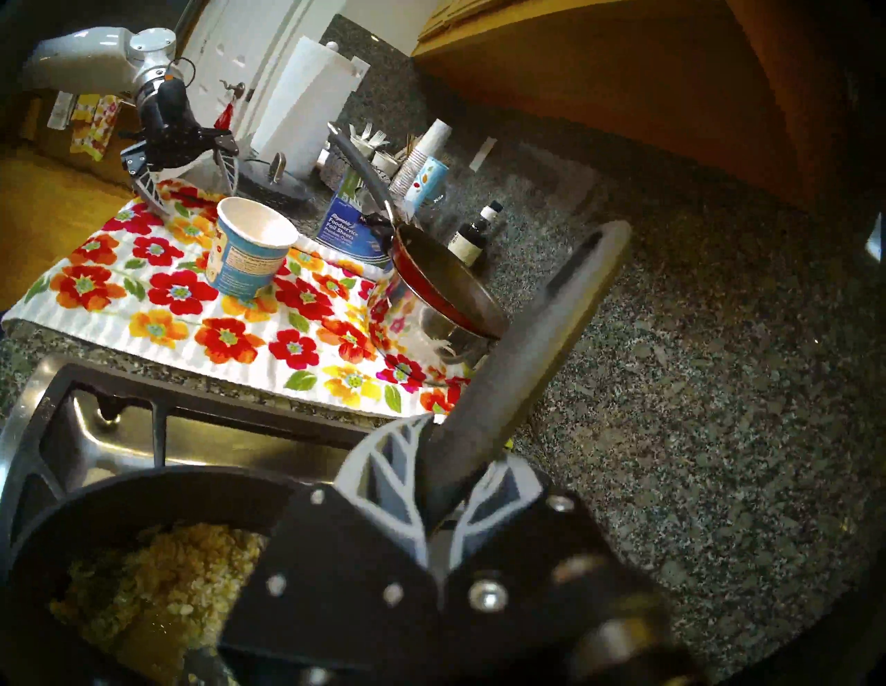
Query: Suppose a fan blew on the cup seen at column 260, row 248 from the side that faces the centre of the picture. Which way would it get pushed, left or right?
Result: Left
Query: Sweeping your gaze down the frame from its upper edge, which would you notice first, the stove seen at column 161, row 422 or the cup seen at column 260, row 248?
Result: The cup
